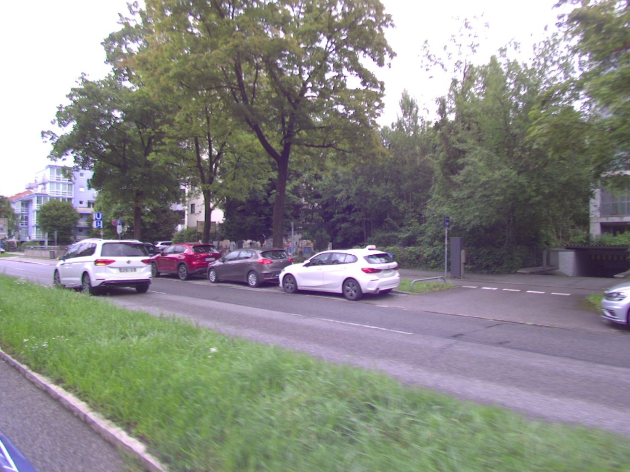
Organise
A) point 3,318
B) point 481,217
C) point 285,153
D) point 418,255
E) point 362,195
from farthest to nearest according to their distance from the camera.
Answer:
point 362,195
point 418,255
point 285,153
point 481,217
point 3,318

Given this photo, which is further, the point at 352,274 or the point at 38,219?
the point at 38,219

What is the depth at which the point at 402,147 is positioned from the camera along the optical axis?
96.9 ft

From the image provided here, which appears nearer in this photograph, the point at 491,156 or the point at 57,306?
the point at 57,306

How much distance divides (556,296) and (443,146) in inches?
662

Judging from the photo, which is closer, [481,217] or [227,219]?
[481,217]

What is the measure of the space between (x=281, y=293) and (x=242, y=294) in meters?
1.26

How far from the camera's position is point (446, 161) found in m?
24.0

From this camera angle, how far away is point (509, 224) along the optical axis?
1906cm

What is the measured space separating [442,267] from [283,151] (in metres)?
9.52

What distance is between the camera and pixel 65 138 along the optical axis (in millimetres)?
25888

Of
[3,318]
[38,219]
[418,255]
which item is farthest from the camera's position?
[38,219]

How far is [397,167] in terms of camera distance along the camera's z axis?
33358 millimetres

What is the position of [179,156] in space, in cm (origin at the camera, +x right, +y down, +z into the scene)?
(-820, -467, 2579)

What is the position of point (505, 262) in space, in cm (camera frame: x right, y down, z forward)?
(860, 115, 1862)

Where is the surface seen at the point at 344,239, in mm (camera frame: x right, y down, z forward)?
(2706, 332, 38540)

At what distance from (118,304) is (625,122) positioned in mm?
12968

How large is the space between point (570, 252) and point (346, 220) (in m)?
19.6

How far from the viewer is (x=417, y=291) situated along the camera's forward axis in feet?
43.4

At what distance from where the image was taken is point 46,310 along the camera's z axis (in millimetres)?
7621

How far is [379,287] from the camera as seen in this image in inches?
468

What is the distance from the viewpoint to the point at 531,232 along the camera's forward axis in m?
21.9

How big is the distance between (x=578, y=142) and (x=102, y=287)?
45.1ft
